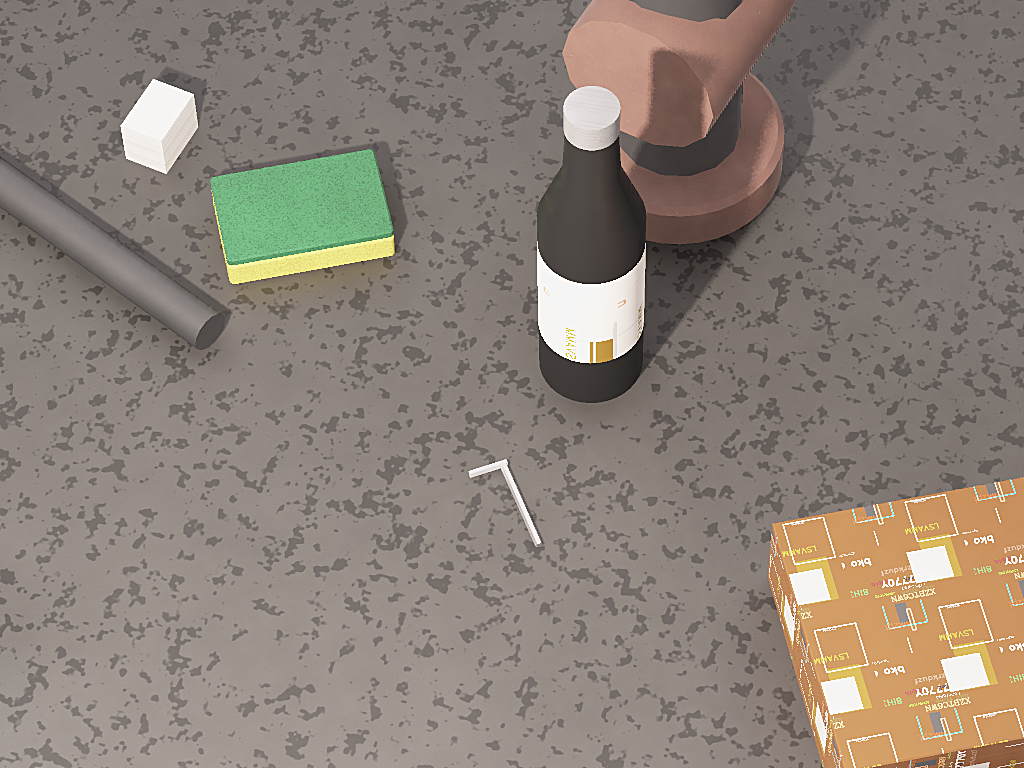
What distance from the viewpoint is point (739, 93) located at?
6.837 ft

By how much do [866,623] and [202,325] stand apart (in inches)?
16.96

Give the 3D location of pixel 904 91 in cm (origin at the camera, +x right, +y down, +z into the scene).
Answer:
(23.9, -17.8, 218.6)

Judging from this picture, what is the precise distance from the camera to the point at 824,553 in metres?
1.930

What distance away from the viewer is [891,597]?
6.278ft

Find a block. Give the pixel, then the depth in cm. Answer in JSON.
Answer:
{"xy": [159, 126], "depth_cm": 213.8}

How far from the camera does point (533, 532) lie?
6.575ft

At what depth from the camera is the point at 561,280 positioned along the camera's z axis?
1.969 metres

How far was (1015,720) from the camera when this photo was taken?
1870 mm

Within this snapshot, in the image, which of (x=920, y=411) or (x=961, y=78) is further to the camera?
(x=961, y=78)

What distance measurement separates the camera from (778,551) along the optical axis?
193.8 cm

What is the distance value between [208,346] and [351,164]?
143 mm

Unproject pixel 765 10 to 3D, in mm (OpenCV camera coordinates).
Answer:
(144, -212, 2030)

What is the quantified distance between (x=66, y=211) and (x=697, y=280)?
374 mm

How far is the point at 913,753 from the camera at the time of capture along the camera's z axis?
73.22 inches

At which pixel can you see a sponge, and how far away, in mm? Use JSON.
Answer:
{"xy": [302, 216], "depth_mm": 2107}

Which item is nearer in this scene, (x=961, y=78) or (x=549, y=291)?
(x=549, y=291)

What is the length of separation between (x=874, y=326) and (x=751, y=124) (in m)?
0.145

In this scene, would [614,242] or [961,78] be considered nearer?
[614,242]
